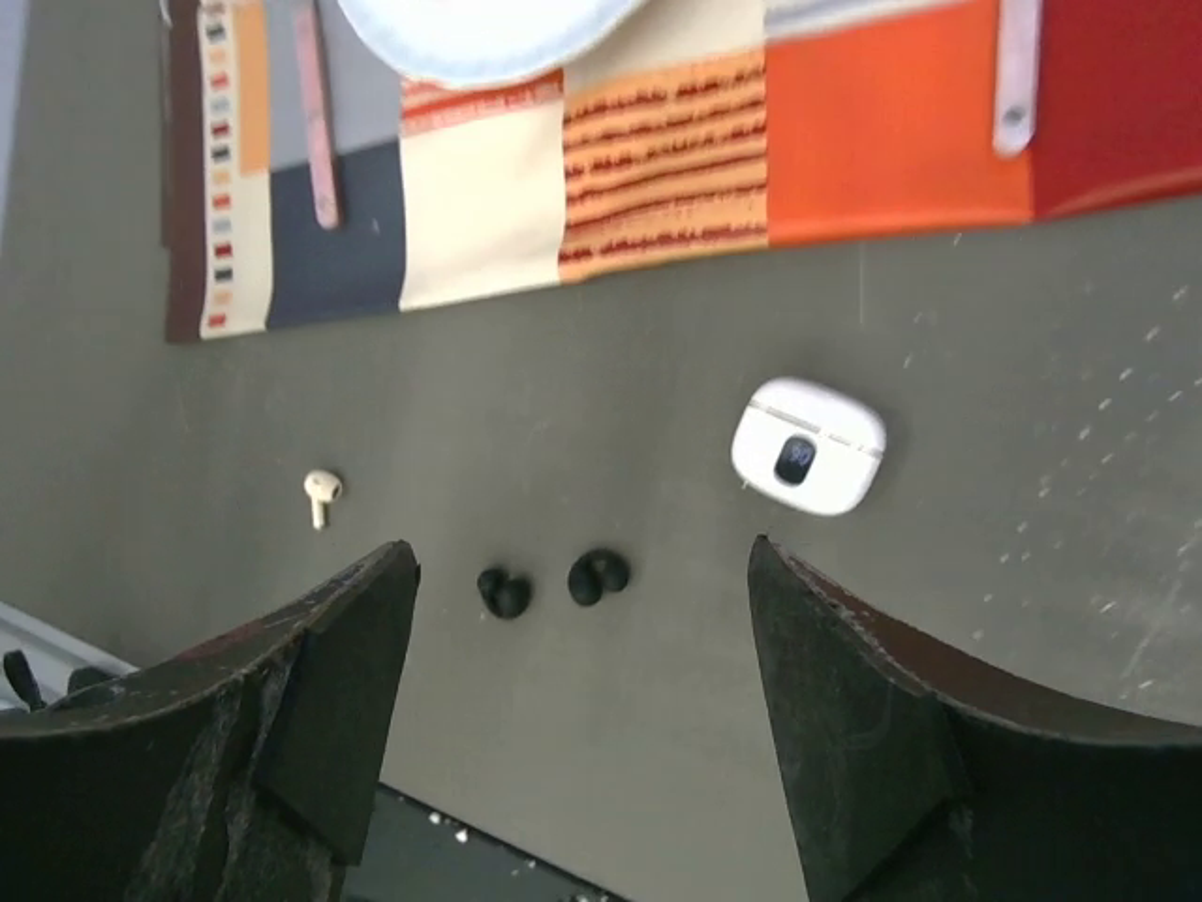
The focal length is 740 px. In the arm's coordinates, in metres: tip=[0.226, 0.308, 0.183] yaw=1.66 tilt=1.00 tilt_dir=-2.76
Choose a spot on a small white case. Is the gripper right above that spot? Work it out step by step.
Small white case: at (808, 446)
Where the gripper would land: (757, 532)
Error right in the image ≈ 0.025 m
Error up in the image ≈ 0.032 m
Image right, in the arm's axes = (cos(yaw), sin(yaw)) = (cos(1.66), sin(1.66)) = (-0.089, 0.996)
Image up, in the arm's axes = (-sin(yaw), cos(yaw)) = (-0.996, -0.089)
Move = error right × image right + error up × image up = 0.025 × (-0.089, 0.996) + 0.032 × (-0.996, -0.089) = (-0.034, 0.022) m
Goal = tip + move = (0.226, 0.308) + (-0.034, 0.022) = (0.192, 0.330) m
Length of the move = √((-0.034)² + 0.022²) = 0.040 m
Lined up (within 0.02 m)? 0.040 ≥ 0.02, so no
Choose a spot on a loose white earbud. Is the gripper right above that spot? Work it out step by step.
Loose white earbud: at (320, 495)
Where the gripper would land: (757, 532)
Error right in the image ≈ -0.224 m
Error up in the image ≈ 0.015 m
Image right, in the arm's axes = (cos(yaw), sin(yaw)) = (cos(1.66), sin(1.66)) = (-0.089, 0.996)
Image up, in the arm's axes = (-sin(yaw), cos(yaw)) = (-0.996, -0.089)
Move = error right × image right + error up × image up = -0.224 × (-0.089, 0.996) + 0.015 × (-0.996, -0.089) = (0.005, -0.224) m
Goal = tip + move = (0.226, 0.308) + (0.005, -0.224) = (0.231, 0.084) m
Length of the move = √(0.005² + (-0.224)²) = 0.224 m
Lined up (within 0.02 m)? 0.224 ≥ 0.02, so no
